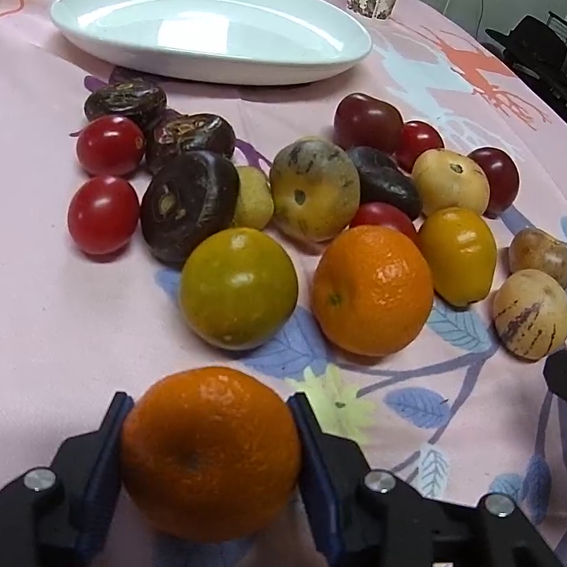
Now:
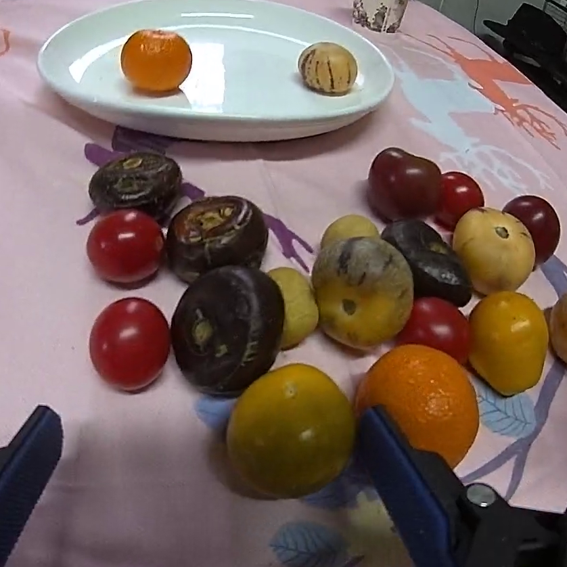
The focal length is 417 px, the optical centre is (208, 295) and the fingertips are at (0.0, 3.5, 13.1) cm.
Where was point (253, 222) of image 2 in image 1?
[222, 130]
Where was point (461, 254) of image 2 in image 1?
[416, 182]
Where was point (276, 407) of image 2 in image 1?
[222, 252]
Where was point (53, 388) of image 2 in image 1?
[32, 254]
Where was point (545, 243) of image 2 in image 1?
[502, 190]
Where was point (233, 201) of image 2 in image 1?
[207, 117]
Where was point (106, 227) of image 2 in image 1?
[95, 128]
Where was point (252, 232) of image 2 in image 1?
[221, 138]
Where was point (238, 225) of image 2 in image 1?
[208, 130]
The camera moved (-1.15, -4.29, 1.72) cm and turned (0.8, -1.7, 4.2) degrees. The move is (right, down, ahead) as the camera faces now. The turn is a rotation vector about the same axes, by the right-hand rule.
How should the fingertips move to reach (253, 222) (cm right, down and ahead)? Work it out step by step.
In image 1: (222, 130)
Lens distortion: too large to triangulate
Depth by eye ≈ 15.8 cm
Right of the camera = (x − centre x) × depth / focal length = (253 − 208) × 15.8 / 417 = 1.7 cm
Down from the camera = (y − centre y) × depth / focal length = (222 − 295) × 15.8 / 417 = -2.8 cm
Offset = (right, down, depth) − fingertips = (1.7, -2.8, 15.8) − (0.0, 3.5, 13.1) = (1.7, -6.3, 2.7) cm
Between the fingers? no
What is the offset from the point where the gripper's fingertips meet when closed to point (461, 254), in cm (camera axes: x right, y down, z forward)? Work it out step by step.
In image 1: (416, 182)
Lens distortion: too large to triangulate
Depth by eye ≈ 17.0 cm
Right of the camera ≈ 12.0 cm
Down from the camera ≈ -2.0 cm
Offset = (right, down, depth) − fingertips = (12.0, -2.0, 17.0) − (0.0, 3.5, 13.1) = (12.0, -5.5, 3.9) cm
Between the fingers? no
